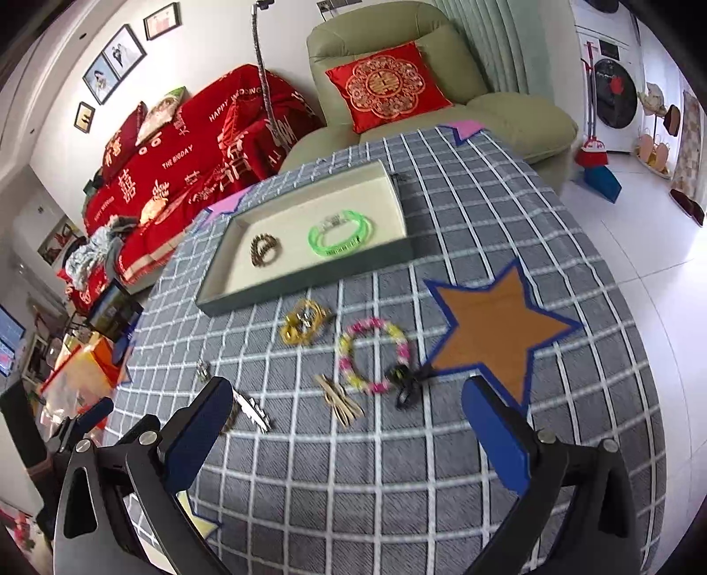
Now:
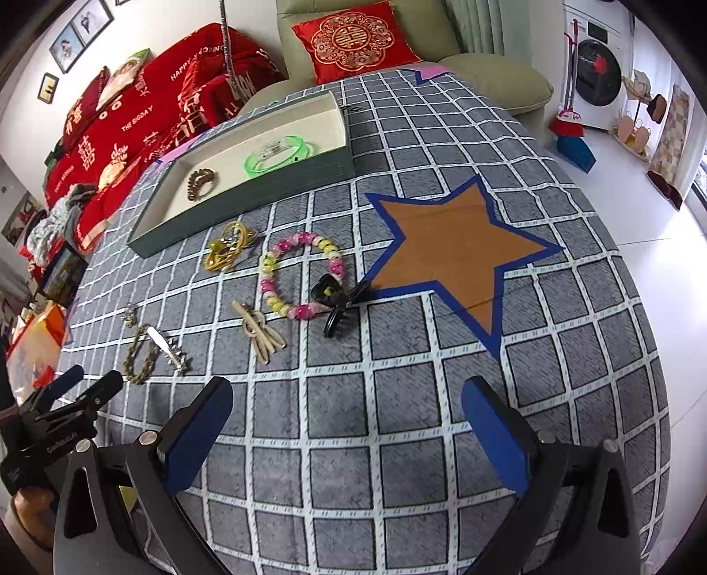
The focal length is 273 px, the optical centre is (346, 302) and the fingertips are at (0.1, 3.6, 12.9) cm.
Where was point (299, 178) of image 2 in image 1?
[364, 261]
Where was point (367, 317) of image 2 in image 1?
[428, 392]
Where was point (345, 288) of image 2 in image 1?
[411, 370]
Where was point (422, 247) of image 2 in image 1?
[471, 333]
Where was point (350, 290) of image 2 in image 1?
[415, 371]
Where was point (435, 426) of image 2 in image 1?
[476, 474]
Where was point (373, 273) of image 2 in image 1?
[433, 357]
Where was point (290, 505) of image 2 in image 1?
[363, 533]
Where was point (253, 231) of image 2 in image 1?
[326, 309]
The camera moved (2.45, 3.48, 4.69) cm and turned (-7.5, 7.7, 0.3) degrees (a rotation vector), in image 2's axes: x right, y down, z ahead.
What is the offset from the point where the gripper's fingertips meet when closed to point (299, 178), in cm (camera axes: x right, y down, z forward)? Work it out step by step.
In image 1: (364, 261)
Lens distortion: too large to triangulate
Estimated depth ≈ 22.8 cm
Right of the camera ≈ -4.2 cm
Down from the camera ≈ -11.3 cm
Offset = (right, down, depth) - fingertips = (-4.2, -11.3, 22.8) - (0.1, 3.6, 12.9) = (-4.3, -14.9, 9.9) cm
Would closing now pinch that exact spot? no
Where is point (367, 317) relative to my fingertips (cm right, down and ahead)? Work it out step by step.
In image 1: (428, 392)
Lens distortion: too large to triangulate
Estimated depth ≈ 16.6 cm
Right of the camera = (x - centre x) · depth / focal length = (367 - 346) · 16.6 / 273 = 1.3 cm
Down from the camera = (y - centre y) · depth / focal length = (317 - 302) · 16.6 / 273 = 0.9 cm
Offset = (right, down, depth) - fingertips = (1.3, 0.9, 16.6) - (0.1, 3.6, 12.9) = (1.2, -2.7, 3.7) cm
Would closing now pinch that exact spot? no
